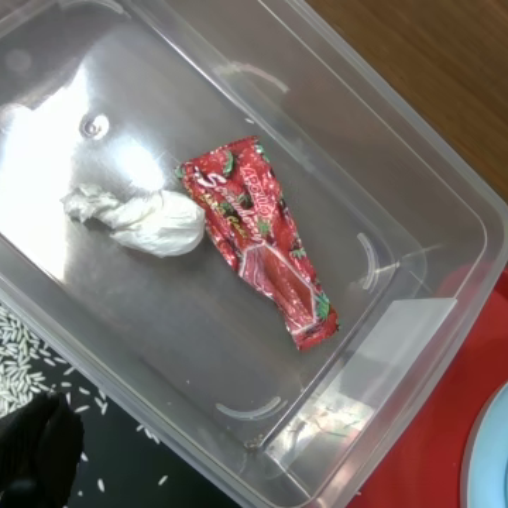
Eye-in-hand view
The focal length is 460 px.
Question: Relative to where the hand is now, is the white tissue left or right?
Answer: left

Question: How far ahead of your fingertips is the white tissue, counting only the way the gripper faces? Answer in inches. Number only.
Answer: 6.3

